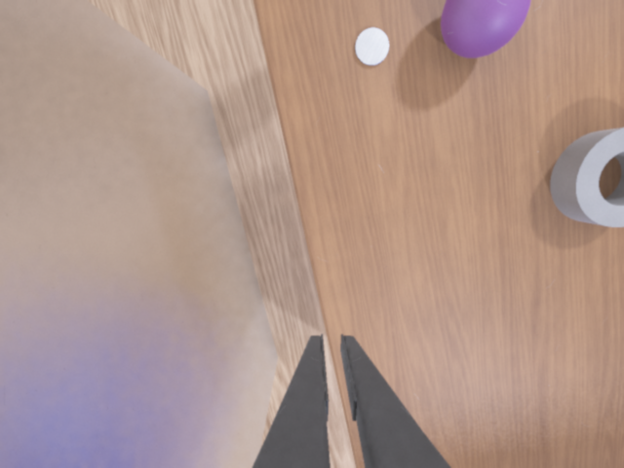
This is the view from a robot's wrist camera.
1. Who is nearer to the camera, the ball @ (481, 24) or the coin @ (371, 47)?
the ball
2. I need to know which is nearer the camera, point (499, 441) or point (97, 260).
point (499, 441)
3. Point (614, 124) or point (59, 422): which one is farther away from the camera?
point (59, 422)
